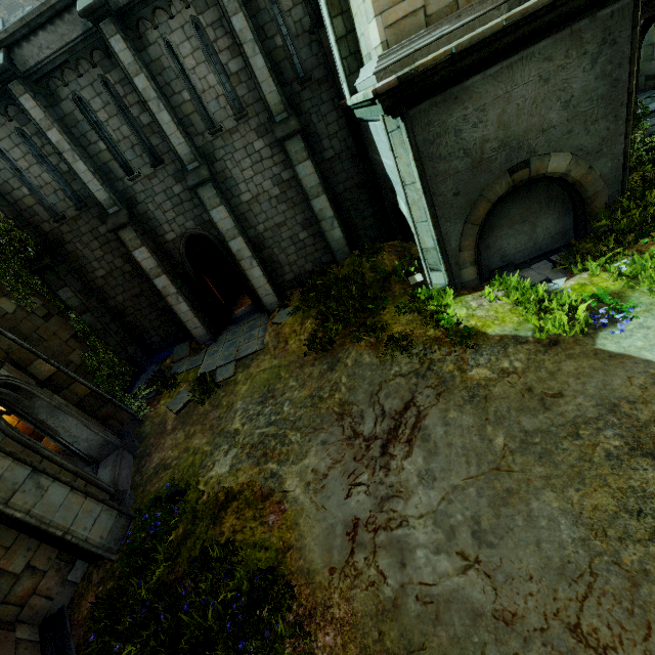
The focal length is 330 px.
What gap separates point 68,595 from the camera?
6.65 meters

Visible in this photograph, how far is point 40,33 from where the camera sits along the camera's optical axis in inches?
350

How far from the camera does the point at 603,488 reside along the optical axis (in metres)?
4.38

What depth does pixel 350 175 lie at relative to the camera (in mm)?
11453

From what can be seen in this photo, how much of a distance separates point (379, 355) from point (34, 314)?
1183cm

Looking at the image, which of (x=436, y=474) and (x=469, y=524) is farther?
(x=436, y=474)

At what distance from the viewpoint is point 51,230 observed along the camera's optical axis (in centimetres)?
1173

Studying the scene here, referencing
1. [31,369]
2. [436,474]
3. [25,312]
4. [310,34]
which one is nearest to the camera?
[436,474]

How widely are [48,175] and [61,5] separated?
15.3 ft

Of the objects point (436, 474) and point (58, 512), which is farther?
point (58, 512)

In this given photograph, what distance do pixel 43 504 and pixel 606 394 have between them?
1023cm

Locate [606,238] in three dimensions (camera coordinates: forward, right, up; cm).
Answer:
(754, 642, 204)

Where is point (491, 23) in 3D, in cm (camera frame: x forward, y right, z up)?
(561, 281, 521)

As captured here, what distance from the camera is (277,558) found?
548 centimetres

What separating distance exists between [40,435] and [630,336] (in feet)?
62.9

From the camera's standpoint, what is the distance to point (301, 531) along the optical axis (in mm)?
5664

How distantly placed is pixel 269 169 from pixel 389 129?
5782 mm

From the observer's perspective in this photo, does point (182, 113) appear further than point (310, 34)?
Yes

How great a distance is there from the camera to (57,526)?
6.34m

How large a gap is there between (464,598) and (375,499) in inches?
69.5

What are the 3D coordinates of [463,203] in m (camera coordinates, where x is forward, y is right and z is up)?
(7.41, 3.07, 2.81)

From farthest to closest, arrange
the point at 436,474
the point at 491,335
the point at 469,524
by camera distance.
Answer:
the point at 491,335, the point at 436,474, the point at 469,524

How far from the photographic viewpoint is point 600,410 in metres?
5.07
